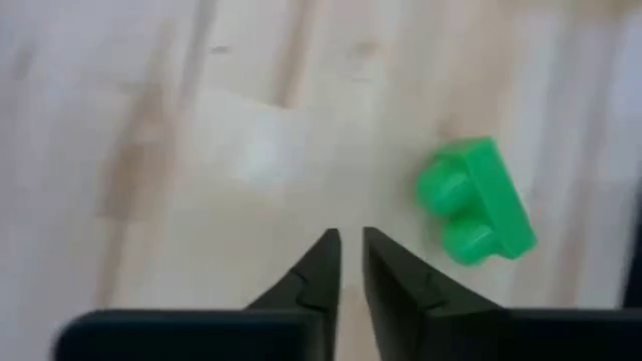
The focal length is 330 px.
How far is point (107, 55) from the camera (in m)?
0.125
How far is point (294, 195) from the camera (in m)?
0.158
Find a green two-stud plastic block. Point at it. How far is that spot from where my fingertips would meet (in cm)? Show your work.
Where the fingertips would meet: pixel (353, 240), depth ≈ 11.0 cm
Green two-stud plastic block: pixel (466, 194), depth ≈ 16.3 cm
Forward = object depth - fingertip depth = 16.3 - 11.0 = 5.3 cm
Right of the fingertips ≈ 6.2 cm
Down from the fingertips ≈ -1.4 cm
Straight-line distance = sqrt(forward^2 + right^2 + down^2) = sqrt(5.3^2 + 6.2^2 + (-1.4)^2) = 8.3 cm
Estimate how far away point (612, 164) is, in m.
0.258
